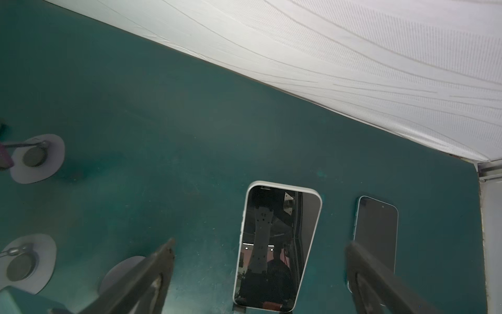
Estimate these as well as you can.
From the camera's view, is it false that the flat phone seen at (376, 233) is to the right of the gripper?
No.
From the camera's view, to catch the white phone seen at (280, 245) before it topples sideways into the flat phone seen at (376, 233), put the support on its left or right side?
Right.
